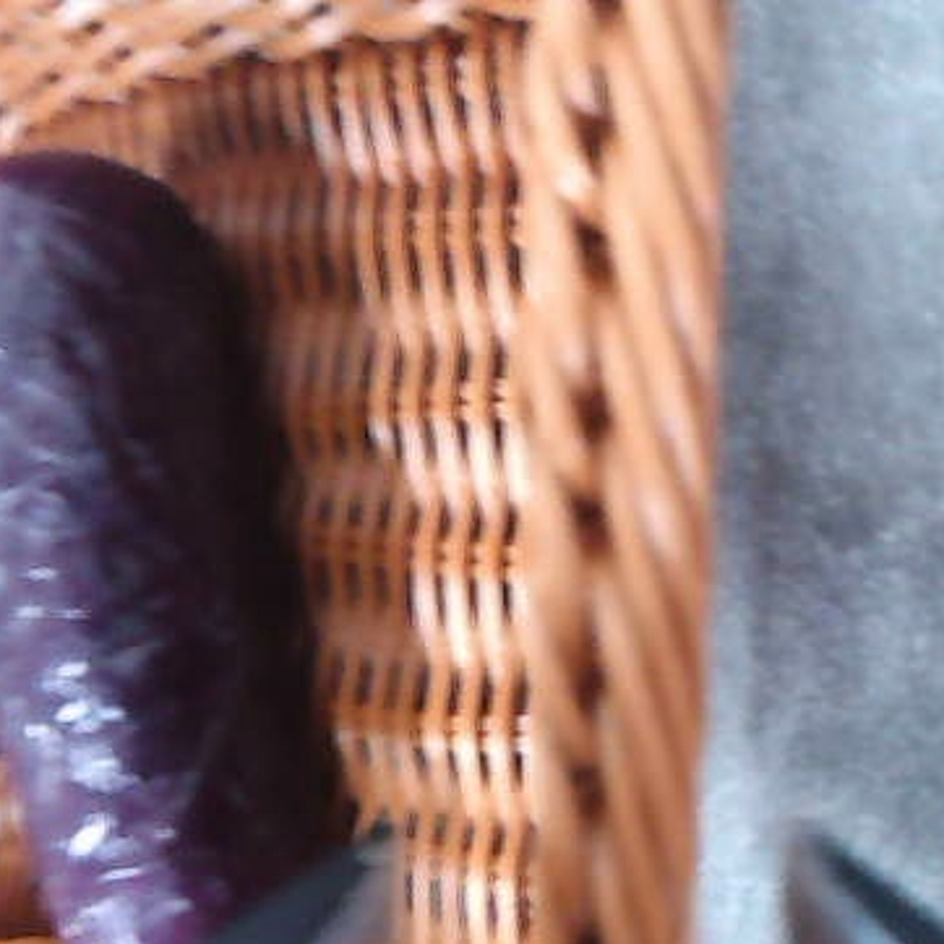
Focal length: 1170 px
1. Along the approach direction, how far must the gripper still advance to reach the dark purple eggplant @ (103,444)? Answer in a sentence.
Along the tool axis, the dark purple eggplant @ (103,444) sits beyond the tool tip by 23 millimeters.
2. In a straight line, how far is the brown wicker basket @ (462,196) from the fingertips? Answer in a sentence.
The brown wicker basket sits 82 millimeters from the gripper's fingertips.
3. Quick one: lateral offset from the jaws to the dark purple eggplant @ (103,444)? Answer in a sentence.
The lateral offset of the dark purple eggplant @ (103,444) from the gripper fingertips is 60 millimeters to the left.
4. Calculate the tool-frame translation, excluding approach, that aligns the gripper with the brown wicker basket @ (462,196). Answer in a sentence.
The sideways and vertical offset from the gripper's axis to the brown wicker basket @ (462,196) is 18 millimeters to the left and 69 millimeters up.
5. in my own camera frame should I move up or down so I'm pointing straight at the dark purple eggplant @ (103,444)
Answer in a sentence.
The gripper, to aim squarely at the dark purple eggplant @ (103,444), must move in the image up.
